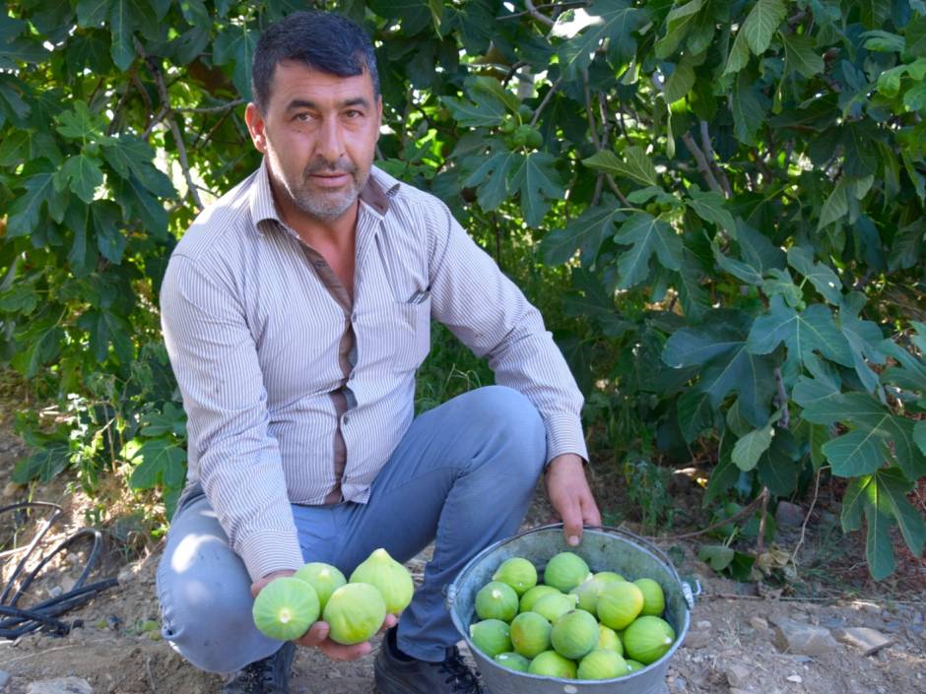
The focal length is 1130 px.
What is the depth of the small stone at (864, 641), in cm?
305.3
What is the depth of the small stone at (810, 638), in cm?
302.0
